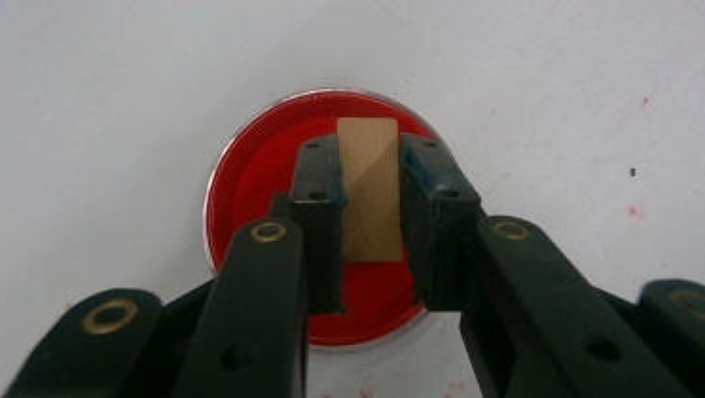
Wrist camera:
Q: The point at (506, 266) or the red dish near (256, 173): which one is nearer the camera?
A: the point at (506, 266)
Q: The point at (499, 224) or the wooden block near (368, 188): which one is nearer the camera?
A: the point at (499, 224)
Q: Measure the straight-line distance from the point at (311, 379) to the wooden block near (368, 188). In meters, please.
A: 0.068 m
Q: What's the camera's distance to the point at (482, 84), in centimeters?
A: 14.1 cm
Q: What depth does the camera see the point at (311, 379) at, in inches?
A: 5.2 in
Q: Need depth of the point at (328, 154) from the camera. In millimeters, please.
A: 101 mm
